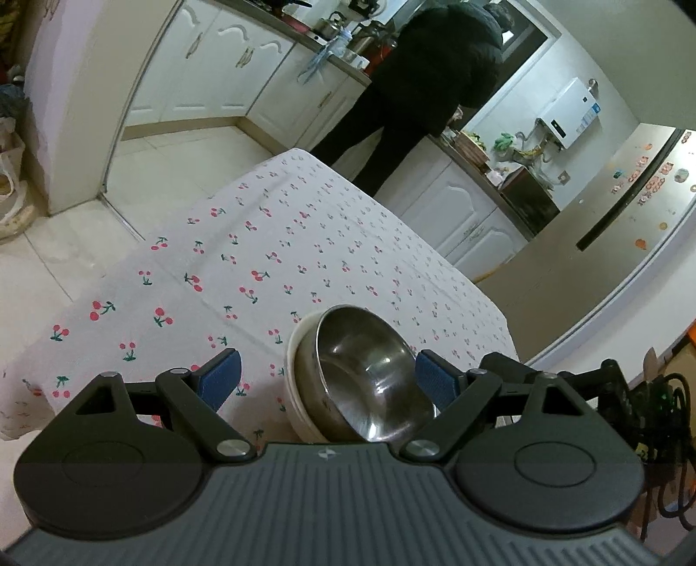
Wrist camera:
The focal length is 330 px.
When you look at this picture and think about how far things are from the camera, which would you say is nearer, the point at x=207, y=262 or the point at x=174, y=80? The point at x=207, y=262
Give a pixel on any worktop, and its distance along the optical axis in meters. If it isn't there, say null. x=305, y=244, 0.354 m
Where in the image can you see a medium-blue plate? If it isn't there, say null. null
